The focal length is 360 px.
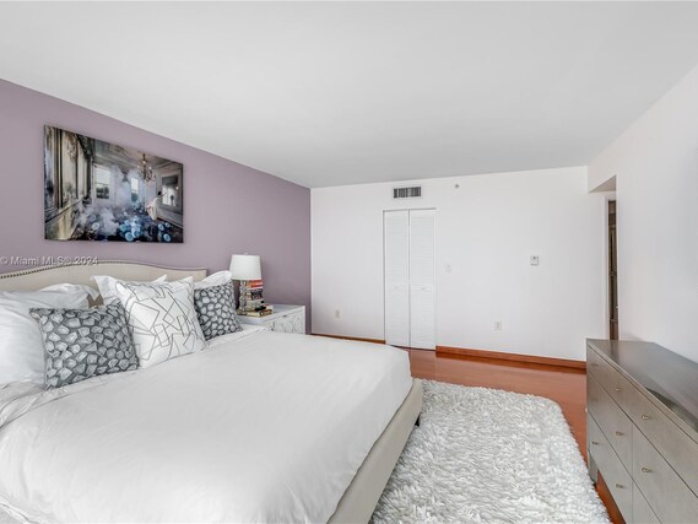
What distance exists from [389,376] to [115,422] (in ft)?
4.54

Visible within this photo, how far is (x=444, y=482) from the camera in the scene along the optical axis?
2.03m

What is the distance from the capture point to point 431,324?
498cm

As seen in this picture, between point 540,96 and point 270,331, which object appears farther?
point 270,331

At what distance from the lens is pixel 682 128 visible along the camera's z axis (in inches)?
82.7

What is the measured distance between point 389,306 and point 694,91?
376 centimetres

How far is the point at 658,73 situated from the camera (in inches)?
82.3

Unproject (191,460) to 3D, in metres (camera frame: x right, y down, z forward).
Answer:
(-0.50, 0.63, 1.11)

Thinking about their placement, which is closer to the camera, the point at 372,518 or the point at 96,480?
the point at 96,480

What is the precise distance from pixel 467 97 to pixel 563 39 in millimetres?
665

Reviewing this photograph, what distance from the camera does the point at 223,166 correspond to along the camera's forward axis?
3718 mm

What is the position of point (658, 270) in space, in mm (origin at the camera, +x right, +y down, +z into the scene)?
(1966, 55, 2377)

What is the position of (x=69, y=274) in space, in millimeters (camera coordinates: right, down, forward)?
(-1825, 80, 2257)

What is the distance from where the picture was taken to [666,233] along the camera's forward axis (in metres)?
2.26

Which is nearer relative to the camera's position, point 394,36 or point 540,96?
point 394,36

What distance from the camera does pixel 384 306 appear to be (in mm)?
5215

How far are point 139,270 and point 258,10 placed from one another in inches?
82.2

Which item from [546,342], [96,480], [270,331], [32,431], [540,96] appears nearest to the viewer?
[96,480]

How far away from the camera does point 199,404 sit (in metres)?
1.51

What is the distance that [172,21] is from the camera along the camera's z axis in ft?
5.07

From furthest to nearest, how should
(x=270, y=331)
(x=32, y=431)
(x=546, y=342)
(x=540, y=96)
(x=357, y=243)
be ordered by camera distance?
(x=357, y=243)
(x=546, y=342)
(x=270, y=331)
(x=540, y=96)
(x=32, y=431)

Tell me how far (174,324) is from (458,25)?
7.18 feet

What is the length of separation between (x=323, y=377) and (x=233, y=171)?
2.76 metres
